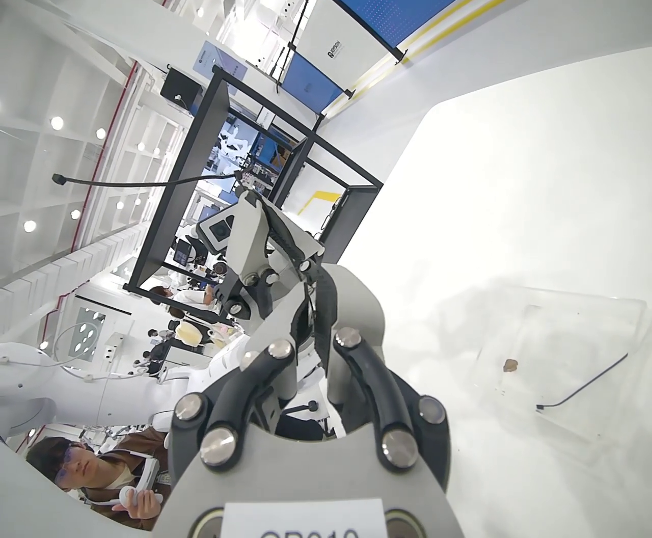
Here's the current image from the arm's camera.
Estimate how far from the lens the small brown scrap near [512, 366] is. about 22.0 cm
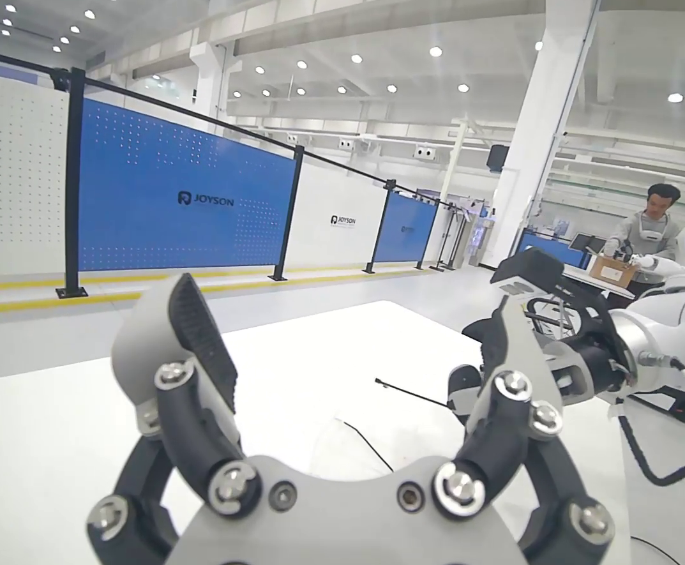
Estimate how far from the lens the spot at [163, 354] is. about 8.3 cm
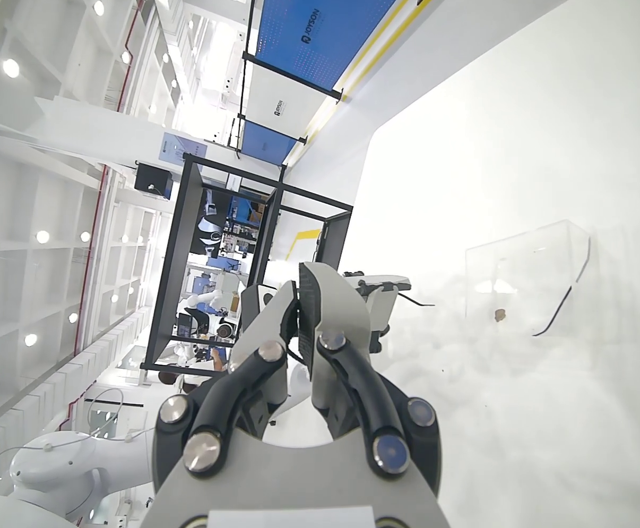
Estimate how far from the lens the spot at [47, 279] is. about 307.6 cm
